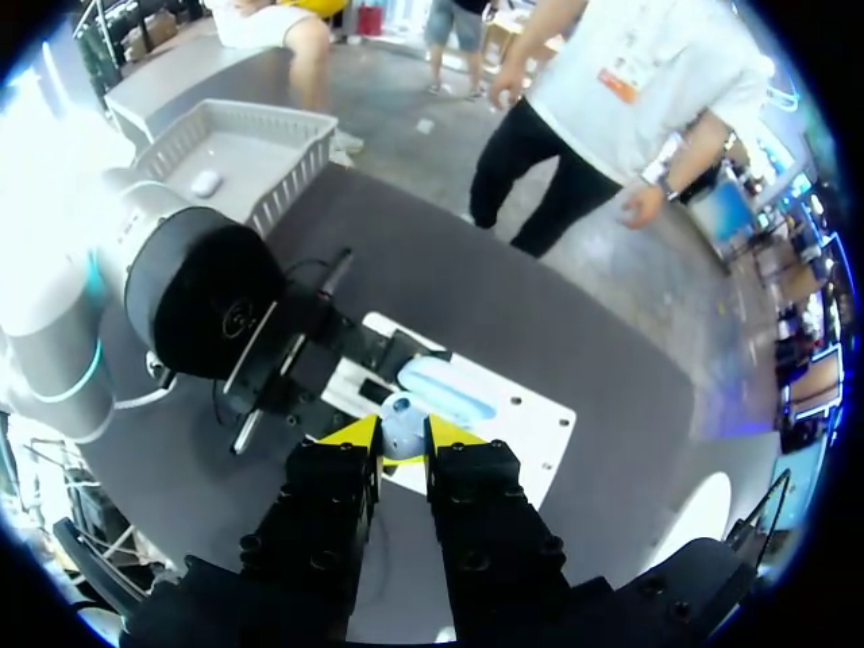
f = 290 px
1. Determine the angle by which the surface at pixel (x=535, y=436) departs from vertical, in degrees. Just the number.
89
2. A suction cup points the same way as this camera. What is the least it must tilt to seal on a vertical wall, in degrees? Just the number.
71
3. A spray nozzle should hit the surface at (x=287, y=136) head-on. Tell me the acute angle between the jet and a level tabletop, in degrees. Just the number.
4
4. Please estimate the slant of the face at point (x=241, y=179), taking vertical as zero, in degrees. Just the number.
89
